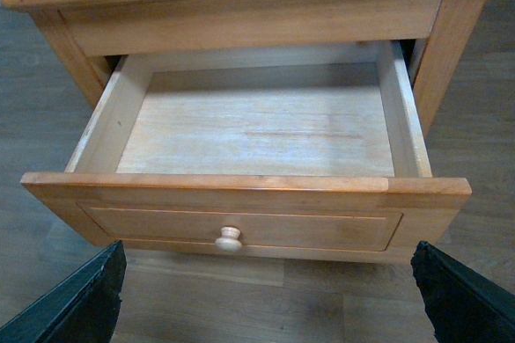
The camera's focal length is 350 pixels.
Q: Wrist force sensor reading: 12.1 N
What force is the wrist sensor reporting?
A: The wrist force sensor is reporting 12.1 N.
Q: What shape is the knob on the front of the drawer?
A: Round
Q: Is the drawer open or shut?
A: The drawer is open.
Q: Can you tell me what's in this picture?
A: An empty wooden drawer with a pale knob is pulled out from a piece of wooden furniture above a wood-look floor, with dark gripper fingers at the lower corners.
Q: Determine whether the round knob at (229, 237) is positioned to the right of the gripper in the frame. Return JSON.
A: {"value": false}
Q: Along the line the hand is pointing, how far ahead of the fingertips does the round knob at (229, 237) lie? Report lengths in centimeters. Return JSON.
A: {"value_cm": 18.3}
